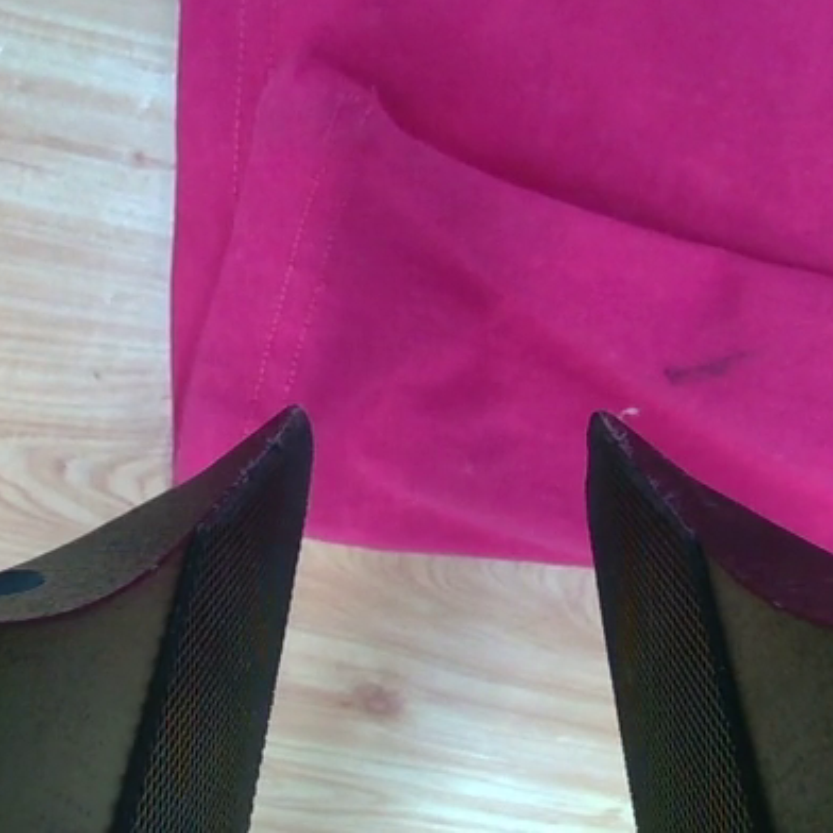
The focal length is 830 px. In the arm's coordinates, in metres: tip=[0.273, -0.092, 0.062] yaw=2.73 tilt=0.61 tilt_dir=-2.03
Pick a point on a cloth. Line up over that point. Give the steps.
Cloth: pixel (700, 126)
Where the gripper would land: (440, 361)
Gap right in the image ≈ 0.059 m
Gap up in the image ≈ 0.055 m
Image right, in the arm's axes = (cos(yaw), sin(yaw)) = (cos(2.73), sin(2.73)) = (-0.916, 0.400)
Image up, in the arm's axes = (-sin(yaw), cos(yaw)) = (-0.400, -0.916)
Move = gap right · image right + gap up · image up = 0.059 · (-0.916, 0.400) + 0.055 · (-0.400, -0.916) = (-0.076, -0.027) m
Target = tip + move = (0.273, -0.092) + (-0.076, -0.027) = (0.197, -0.119) m
Length of the move = √((-0.076)² + (-0.027)²) = 0.081 m
Lined up before moving (within 0.02 m)? 0.081 ≥ 0.02, so no
